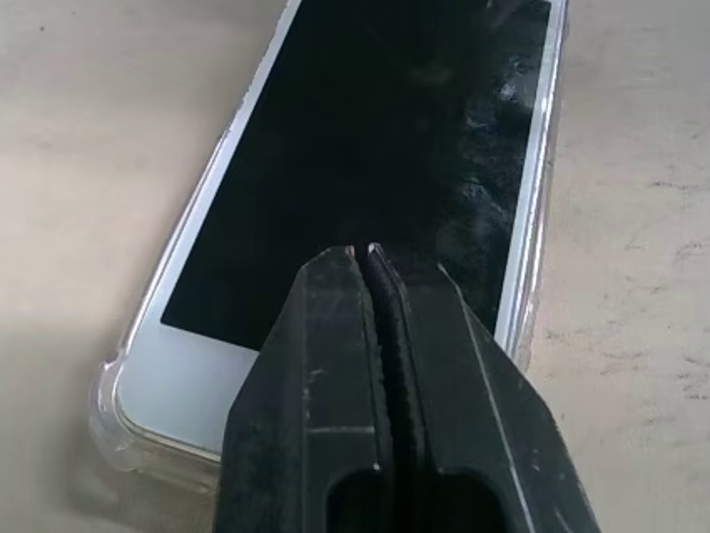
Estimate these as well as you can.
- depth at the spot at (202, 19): 5.9 inches
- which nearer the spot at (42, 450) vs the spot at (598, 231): the spot at (42, 450)
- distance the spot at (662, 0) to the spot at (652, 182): 2.2 inches
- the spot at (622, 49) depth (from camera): 5.9 inches
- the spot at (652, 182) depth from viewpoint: 5.1 inches
